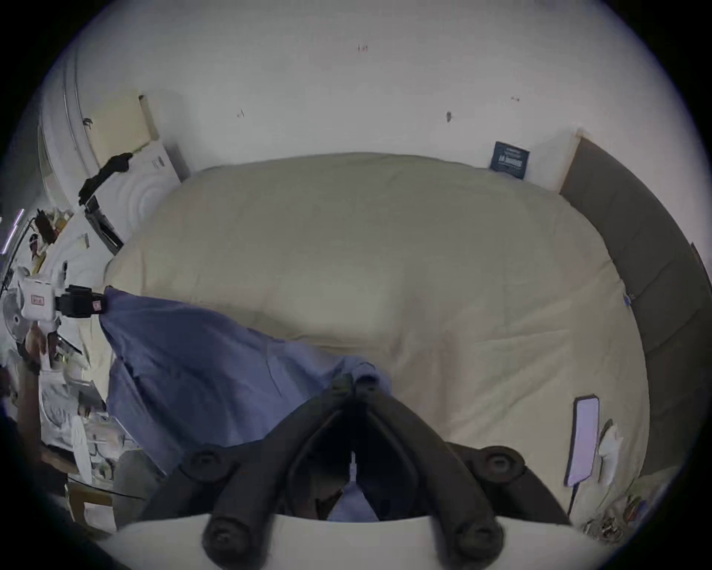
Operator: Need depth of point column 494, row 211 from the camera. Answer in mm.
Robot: 476mm.
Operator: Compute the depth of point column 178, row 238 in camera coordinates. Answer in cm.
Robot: 51.2cm.
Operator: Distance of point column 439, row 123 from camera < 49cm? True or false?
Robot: False.
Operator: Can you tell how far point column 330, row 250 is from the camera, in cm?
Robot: 41.6cm.
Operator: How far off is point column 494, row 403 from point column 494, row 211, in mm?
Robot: 482mm.
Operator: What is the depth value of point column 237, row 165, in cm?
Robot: 87.6cm.
